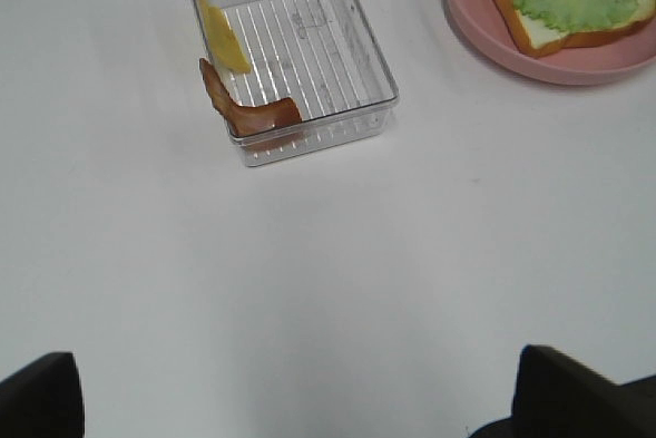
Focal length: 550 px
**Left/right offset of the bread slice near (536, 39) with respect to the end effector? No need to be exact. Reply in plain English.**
Lining my fingers up with the bread slice near (536, 39) takes a sideways move of 0.20m to the right.

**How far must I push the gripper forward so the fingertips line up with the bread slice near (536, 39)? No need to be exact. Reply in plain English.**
To be level with the bread slice near (536, 39), the gripper must still advance 0.38m.

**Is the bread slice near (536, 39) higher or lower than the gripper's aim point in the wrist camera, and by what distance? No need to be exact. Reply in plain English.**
Measured in the wrist cam image, the bread slice near (536, 39)'s vertical distance from the end effector's aim line is 0.07m up.

